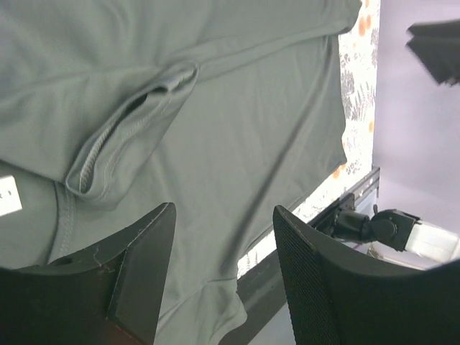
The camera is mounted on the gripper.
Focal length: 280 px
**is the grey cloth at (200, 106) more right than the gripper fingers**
nope

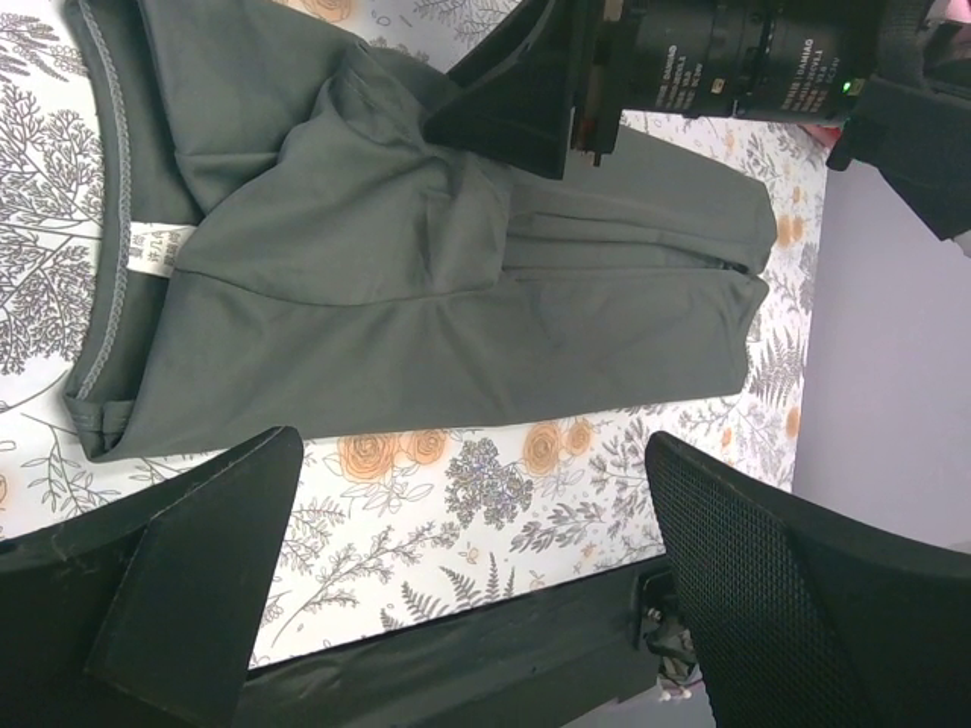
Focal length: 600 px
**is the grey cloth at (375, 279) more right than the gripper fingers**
nope

